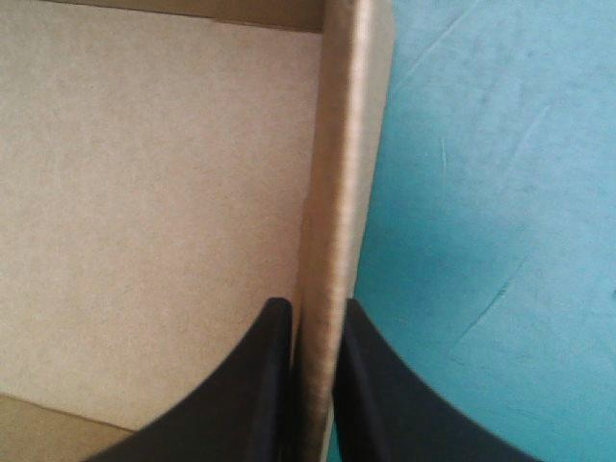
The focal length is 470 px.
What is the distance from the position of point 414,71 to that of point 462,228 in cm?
5.8

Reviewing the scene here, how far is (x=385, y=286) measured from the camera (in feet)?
0.586

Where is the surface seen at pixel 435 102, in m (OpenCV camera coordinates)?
(0.045, -0.037, 0.165)

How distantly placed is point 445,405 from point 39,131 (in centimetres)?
18.5

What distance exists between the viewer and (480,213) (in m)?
0.168

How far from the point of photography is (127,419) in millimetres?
205

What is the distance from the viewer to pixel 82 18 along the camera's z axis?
18.1 cm

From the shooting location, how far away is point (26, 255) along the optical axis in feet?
0.671

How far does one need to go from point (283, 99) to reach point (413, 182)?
55 millimetres

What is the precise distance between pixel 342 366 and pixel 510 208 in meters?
0.098

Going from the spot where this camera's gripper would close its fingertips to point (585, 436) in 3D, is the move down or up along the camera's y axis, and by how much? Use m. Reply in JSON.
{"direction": "down", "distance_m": 0.050}

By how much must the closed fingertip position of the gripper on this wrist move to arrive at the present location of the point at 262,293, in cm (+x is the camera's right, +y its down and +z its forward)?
(-1.9, 0.1, 6.3)

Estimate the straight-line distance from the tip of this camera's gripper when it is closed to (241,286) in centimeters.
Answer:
7.0

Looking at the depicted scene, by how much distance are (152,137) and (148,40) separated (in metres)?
0.035

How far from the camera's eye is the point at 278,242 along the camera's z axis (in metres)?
0.181

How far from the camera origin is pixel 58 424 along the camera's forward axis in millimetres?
206

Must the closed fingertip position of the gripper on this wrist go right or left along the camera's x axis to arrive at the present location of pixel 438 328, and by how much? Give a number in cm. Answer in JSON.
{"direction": "right", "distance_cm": 4.7}

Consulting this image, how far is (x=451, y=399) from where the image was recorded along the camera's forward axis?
180 millimetres

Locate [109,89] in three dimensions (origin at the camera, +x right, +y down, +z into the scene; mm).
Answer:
(-76, -45, 183)

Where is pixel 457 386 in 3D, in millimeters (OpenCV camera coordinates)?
(56, 66, 179)

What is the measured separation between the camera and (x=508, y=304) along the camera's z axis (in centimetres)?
17.1
